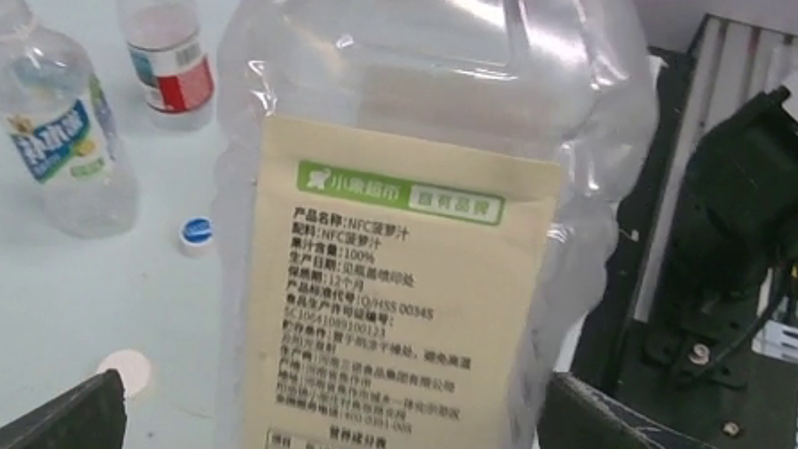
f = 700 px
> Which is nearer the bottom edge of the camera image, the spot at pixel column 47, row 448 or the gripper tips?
the spot at pixel column 47, row 448
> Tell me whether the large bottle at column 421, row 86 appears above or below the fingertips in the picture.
above
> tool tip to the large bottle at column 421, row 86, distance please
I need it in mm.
66 millimeters
